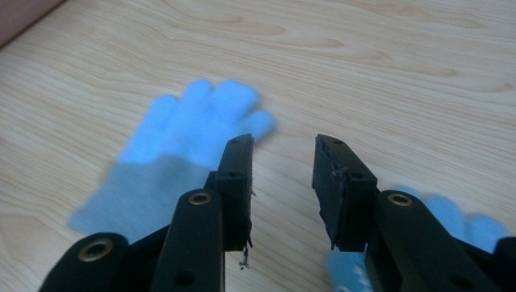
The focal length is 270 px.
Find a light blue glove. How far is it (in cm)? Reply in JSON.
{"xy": [169, 157], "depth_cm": 15.7}
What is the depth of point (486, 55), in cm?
19.4
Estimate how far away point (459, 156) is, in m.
0.16
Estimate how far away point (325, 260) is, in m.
0.14
